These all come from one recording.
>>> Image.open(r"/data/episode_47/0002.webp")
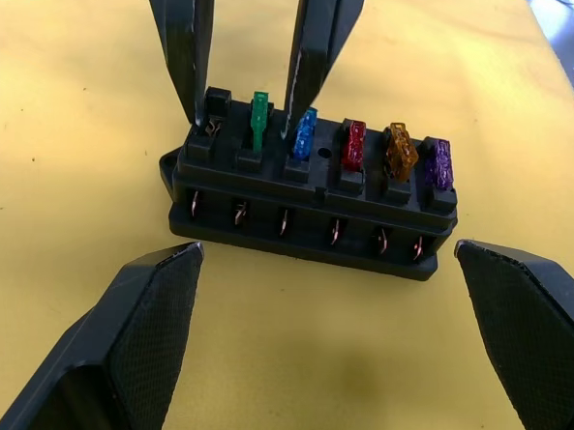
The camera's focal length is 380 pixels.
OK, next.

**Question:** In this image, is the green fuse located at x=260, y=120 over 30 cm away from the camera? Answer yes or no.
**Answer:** no

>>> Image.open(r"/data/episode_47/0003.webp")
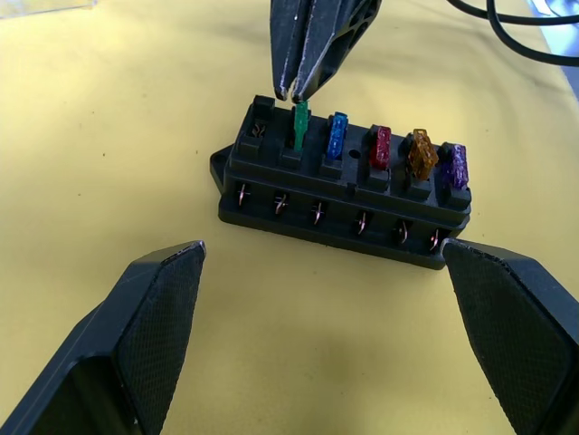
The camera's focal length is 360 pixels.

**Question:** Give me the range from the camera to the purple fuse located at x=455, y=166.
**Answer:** That's 13.2 cm.

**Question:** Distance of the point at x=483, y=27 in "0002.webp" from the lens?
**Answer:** About 25.8 cm.

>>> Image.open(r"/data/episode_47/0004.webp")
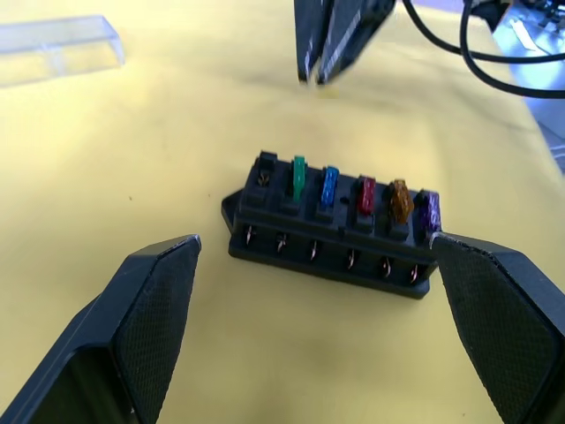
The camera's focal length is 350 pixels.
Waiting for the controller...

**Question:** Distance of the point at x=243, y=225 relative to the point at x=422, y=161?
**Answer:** 13.3 cm or so.

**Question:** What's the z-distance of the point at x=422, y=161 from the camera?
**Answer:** About 22.4 cm.

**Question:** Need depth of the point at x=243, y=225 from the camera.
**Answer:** I'd say 15.6 cm.

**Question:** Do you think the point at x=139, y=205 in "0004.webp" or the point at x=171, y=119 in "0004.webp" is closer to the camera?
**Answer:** The point at x=139, y=205 in "0004.webp" is in front.

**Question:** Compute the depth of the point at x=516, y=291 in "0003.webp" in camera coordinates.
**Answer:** Depth: 6.9 cm.

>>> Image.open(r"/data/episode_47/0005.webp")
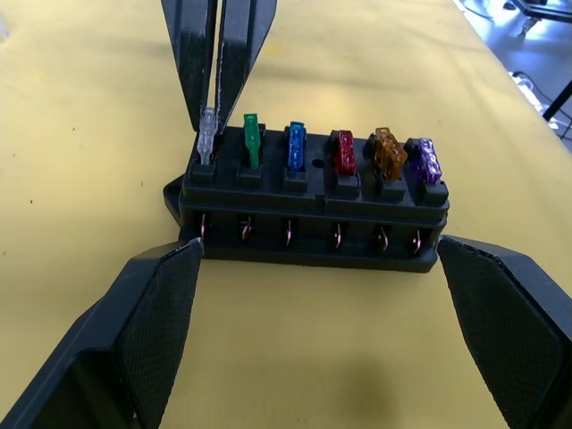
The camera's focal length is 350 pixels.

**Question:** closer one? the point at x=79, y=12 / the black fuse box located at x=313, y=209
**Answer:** The black fuse box located at x=313, y=209 is in front.

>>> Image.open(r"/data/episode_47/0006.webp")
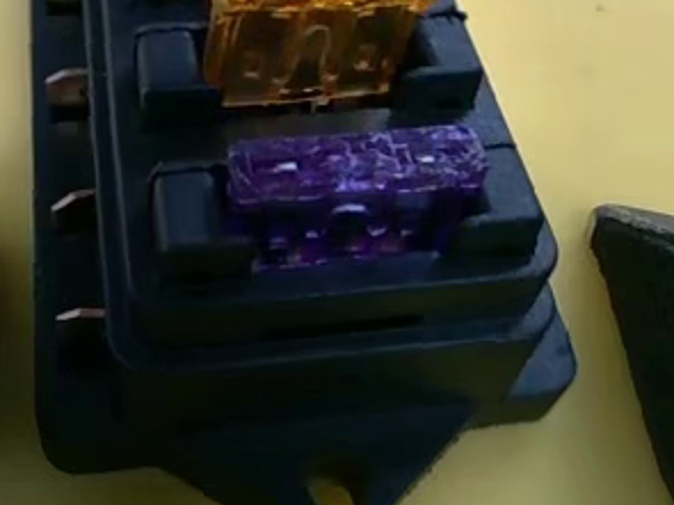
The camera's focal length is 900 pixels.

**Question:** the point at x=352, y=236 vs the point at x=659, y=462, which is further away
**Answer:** It would be the point at x=659, y=462.

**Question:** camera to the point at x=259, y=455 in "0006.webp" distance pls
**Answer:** 8.5 cm or so.

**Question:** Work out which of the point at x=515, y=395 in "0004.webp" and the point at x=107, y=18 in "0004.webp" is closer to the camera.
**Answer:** The point at x=515, y=395 in "0004.webp" is closest.

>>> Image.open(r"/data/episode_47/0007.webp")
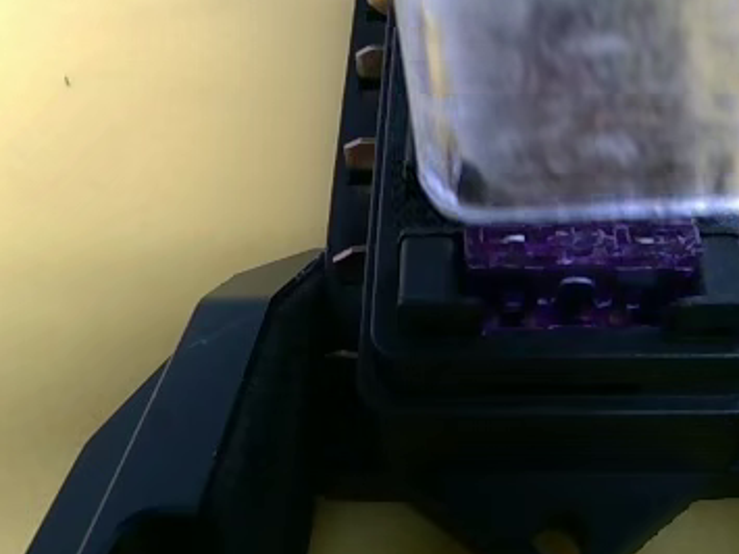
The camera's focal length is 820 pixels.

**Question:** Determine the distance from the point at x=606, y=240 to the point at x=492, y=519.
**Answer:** About 2.9 cm.

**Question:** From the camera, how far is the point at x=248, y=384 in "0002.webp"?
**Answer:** It's about 10.6 cm away.

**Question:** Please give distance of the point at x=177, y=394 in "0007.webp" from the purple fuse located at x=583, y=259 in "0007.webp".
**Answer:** Best guess: 3.5 cm.

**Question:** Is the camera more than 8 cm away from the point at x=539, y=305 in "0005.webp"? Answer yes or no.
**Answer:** no

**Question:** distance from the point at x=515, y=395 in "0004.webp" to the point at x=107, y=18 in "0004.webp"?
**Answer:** Around 36.4 cm, point to point.

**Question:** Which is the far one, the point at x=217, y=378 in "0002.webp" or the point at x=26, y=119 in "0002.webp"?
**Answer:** It would be the point at x=26, y=119 in "0002.webp".

